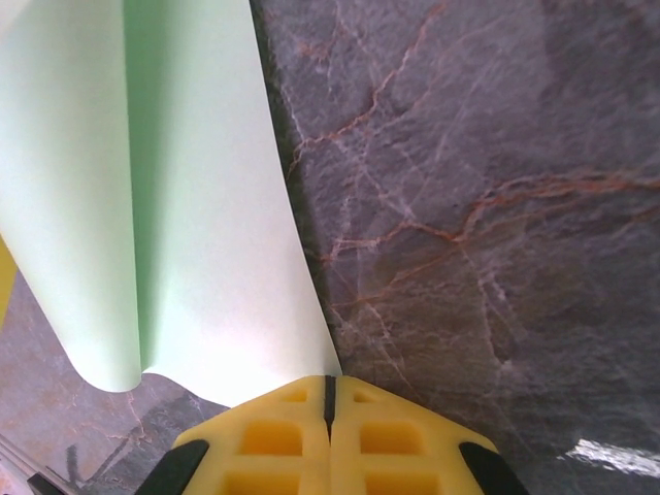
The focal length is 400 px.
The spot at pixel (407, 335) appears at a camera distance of 3.0 in.
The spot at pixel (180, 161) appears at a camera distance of 3.4 in.
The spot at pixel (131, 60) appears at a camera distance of 3.2 in.
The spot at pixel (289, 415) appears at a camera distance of 2.8 in.
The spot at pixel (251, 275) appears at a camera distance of 3.6 in.
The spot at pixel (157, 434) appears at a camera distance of 6.9 in.
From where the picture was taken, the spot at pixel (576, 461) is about 2.6 in away.
